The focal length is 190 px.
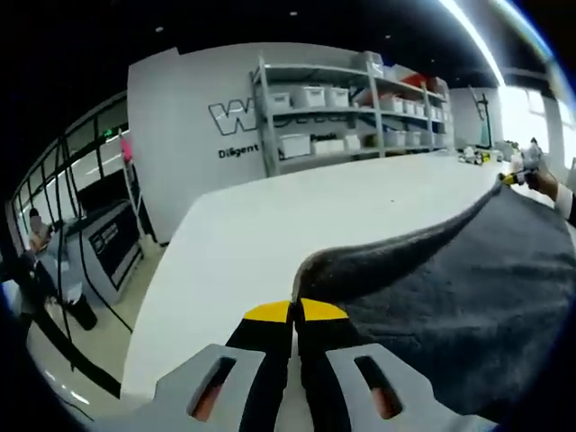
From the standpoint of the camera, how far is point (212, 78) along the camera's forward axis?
1.854 meters

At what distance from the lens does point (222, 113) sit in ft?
6.801

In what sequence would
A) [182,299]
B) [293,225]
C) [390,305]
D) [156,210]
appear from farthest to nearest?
[156,210], [293,225], [182,299], [390,305]

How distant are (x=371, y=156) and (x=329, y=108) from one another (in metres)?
1.349

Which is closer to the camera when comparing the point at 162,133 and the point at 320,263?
the point at 320,263

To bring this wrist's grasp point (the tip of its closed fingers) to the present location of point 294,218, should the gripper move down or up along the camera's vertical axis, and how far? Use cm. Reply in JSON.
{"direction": "up", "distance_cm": 4.4}

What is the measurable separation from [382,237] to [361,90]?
3.330 metres

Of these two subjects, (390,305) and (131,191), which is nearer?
(390,305)

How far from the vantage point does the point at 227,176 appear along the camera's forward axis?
7.651 feet

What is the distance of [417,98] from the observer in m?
2.870

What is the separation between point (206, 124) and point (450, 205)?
8.175 ft

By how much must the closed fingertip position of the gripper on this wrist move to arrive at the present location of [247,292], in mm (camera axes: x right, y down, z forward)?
(-47, 35, 73)

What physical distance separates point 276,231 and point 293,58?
293.5 centimetres

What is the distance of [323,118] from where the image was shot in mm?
2557

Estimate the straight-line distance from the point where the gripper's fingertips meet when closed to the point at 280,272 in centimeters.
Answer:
10.2

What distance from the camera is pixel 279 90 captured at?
86.08 inches

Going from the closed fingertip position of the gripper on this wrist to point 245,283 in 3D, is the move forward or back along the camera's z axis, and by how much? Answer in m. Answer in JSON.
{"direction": "forward", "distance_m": 0.087}

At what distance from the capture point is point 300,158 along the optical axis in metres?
2.114

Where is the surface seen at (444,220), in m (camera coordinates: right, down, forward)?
(0.266, 0.010, 0.254)

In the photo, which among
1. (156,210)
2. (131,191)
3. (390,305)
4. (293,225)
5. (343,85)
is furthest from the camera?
(343,85)

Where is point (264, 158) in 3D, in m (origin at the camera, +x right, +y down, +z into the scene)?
(-0.362, -0.746, 2.440)

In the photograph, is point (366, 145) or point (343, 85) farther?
point (366, 145)

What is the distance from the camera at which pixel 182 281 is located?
22.5 centimetres

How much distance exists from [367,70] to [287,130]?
1458 mm

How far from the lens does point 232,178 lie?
7.765ft

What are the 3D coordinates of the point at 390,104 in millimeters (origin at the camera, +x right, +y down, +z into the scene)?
(1539, -1720, 2323)

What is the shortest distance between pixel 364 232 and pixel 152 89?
108.07 inches
